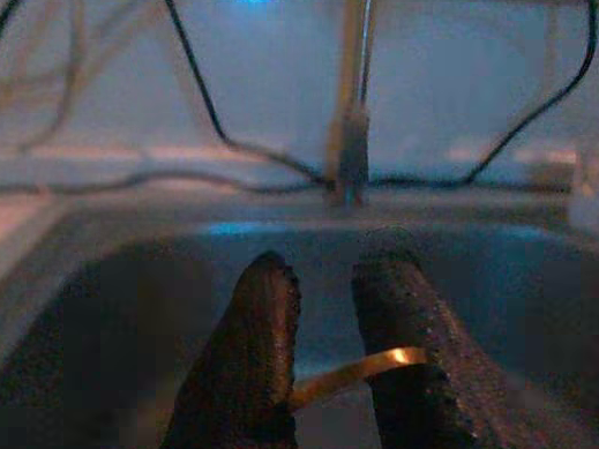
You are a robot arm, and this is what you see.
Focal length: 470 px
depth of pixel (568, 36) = 49 cm.
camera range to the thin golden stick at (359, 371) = 7 cm.
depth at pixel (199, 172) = 48 cm.
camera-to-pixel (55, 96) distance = 44 cm.
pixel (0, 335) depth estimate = 24 cm.
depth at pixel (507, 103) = 51 cm.
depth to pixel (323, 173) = 49 cm.
